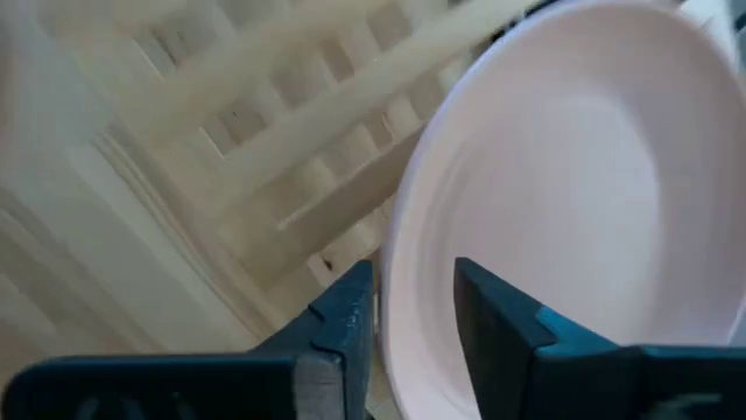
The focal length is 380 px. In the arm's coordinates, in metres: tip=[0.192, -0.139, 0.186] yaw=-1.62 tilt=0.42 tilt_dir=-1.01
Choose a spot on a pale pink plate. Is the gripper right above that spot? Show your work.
Pale pink plate: pixel (574, 184)
Where the gripper would land: (409, 269)
Gap right in the image ≈ 0.089 m
Gap up in the image ≈ 0.022 m
Image right, in the arm's axes = (cos(yaw), sin(yaw)) = (cos(-1.62), sin(-1.62)) = (-0.049, -0.999)
Image up, in the arm's axes = (-sin(yaw), cos(yaw)) = (0.999, -0.049)
Move = gap right * image right + gap up * image up = 0.089 * (-0.049, -0.999) + 0.022 * (0.999, -0.049) = (0.018, -0.090) m
Goal = tip + move = (0.192, -0.139) + (0.018, -0.090) = (0.210, -0.229) m
Distance to move = sqrt(0.018^2 + (-0.090)^2) = 0.092 m
Lined up (within 0.02 m)? 0.092 >= 0.02, so no
